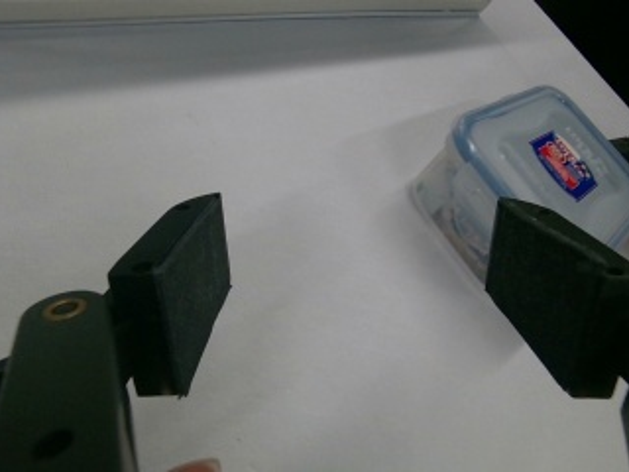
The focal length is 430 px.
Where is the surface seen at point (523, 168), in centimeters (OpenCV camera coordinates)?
(9.6, -3.1, 19.2)

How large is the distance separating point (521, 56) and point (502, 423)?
33.7 centimetres

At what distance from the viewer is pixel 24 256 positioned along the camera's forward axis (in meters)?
0.14

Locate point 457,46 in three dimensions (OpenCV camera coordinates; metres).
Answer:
(0.115, -0.153, 0.338)

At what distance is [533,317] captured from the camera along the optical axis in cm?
9.1

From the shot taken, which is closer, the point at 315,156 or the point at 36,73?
the point at 36,73

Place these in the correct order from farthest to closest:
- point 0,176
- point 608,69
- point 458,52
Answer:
point 608,69 → point 458,52 → point 0,176

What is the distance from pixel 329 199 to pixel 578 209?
0.12m

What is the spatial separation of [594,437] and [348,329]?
138 mm

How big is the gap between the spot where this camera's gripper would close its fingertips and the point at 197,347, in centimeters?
4.7

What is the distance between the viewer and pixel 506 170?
0.610 ft

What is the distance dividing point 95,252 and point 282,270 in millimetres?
69

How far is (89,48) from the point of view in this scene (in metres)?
0.19

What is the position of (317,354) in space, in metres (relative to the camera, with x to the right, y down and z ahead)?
(0.001, 0.046, 0.165)

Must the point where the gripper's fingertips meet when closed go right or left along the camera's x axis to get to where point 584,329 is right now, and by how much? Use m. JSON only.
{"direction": "right", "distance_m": 0.041}

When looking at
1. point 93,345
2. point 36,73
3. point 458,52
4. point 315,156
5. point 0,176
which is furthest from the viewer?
point 458,52

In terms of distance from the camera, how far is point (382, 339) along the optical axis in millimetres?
180

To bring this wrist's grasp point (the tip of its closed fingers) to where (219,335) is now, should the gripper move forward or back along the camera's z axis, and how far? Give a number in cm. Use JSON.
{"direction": "forward", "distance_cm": 4.6}

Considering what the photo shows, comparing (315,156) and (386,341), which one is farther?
(315,156)

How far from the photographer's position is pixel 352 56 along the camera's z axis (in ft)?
0.89

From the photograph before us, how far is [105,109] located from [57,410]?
0.517 ft

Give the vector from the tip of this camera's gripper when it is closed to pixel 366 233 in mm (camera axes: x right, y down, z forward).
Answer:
(16, 3, 98)

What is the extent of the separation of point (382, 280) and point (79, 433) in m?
0.16

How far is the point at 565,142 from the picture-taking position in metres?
0.22

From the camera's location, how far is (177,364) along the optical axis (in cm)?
7.9

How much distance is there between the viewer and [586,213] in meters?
0.20
